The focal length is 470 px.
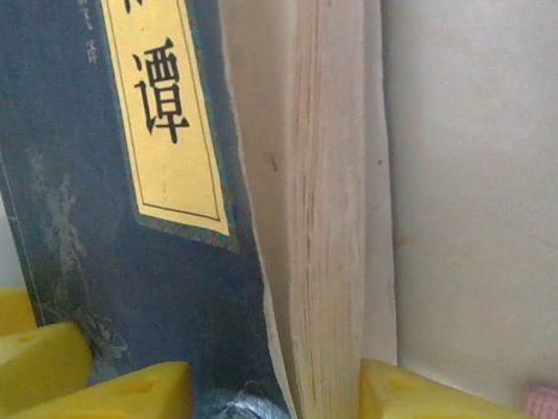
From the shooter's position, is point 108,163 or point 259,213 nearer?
point 259,213

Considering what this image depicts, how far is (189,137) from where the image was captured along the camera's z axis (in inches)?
3.28

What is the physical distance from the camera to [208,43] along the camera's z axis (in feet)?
0.249

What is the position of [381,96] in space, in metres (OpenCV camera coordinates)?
(0.018, -0.020, 0.085)

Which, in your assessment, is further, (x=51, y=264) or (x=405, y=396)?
(x=51, y=264)

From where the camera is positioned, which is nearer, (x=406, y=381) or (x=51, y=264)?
(x=406, y=381)

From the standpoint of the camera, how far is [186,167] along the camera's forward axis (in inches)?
3.37

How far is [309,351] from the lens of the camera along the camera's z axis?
3.15 inches

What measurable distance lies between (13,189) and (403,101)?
0.395ft

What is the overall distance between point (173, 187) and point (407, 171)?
4.4cm

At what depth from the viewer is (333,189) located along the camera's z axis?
78 mm

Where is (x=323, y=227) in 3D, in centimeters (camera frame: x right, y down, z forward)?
(0.7, 0.3, 7.8)

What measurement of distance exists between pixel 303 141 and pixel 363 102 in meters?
0.012

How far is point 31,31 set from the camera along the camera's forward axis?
0.112 meters

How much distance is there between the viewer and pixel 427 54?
0.265 ft

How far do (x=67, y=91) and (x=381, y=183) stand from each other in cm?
7.5

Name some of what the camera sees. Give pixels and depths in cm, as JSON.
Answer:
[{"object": "yellow label", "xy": [163, 84], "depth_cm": 8.4}]

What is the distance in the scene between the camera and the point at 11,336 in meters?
0.124
